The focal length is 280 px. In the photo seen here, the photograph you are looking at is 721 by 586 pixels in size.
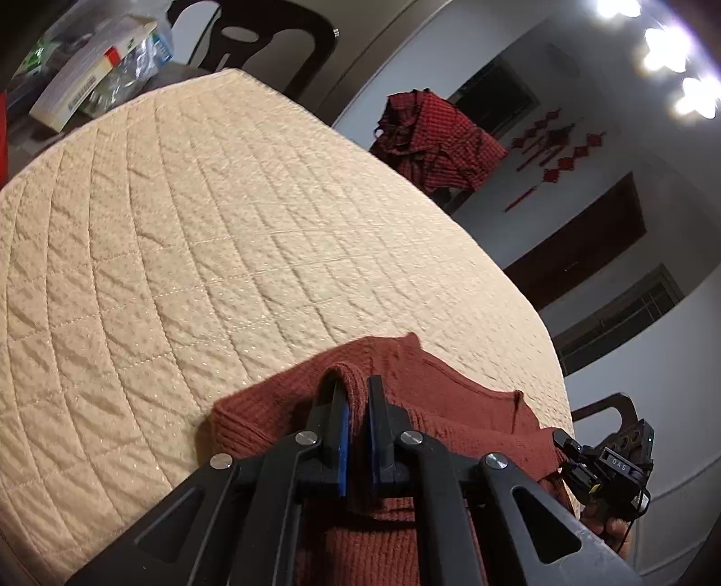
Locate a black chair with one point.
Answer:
(253, 40)

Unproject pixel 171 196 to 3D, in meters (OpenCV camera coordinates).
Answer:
(-0.120, -0.073, 0.140)

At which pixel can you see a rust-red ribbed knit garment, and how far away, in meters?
[442, 405], 0.191 meters

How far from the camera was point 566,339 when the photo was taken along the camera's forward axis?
227.5 centimetres

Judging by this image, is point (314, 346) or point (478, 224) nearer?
point (314, 346)

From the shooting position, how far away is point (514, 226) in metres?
2.164

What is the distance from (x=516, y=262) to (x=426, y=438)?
255.7 cm

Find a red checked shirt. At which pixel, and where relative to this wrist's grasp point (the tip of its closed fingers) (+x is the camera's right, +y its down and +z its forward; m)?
[437, 139], offset (0.281, -0.617, 0.662)

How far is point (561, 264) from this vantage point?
7.287ft

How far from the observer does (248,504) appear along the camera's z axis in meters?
0.060

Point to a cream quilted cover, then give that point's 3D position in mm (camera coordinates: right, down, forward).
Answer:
(225, 225), at (-84, -54, 159)

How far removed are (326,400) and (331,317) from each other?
0.255ft

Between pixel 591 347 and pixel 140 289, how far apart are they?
316.7 centimetres

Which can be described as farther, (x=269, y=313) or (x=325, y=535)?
(x=269, y=313)

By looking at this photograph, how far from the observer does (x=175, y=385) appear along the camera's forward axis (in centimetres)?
9.9

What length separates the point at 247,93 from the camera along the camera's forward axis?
0.273m

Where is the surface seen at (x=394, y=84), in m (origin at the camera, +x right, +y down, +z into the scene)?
(0.226, -1.302, 1.205)

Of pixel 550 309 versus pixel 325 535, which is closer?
pixel 325 535

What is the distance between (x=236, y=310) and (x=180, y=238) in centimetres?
5.6

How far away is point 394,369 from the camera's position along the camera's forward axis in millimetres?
172

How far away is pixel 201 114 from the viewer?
0.196 m
